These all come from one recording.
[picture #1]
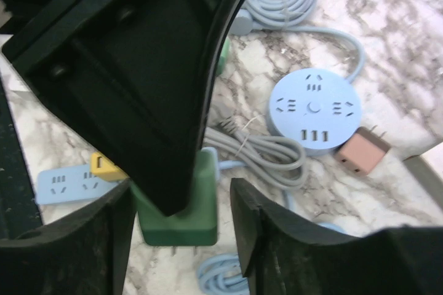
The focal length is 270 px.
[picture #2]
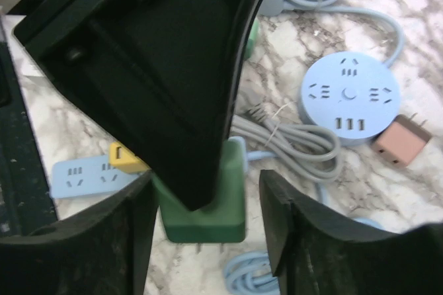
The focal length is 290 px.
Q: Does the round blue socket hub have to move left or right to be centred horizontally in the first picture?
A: left
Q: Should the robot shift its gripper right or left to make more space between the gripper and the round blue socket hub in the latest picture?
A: left
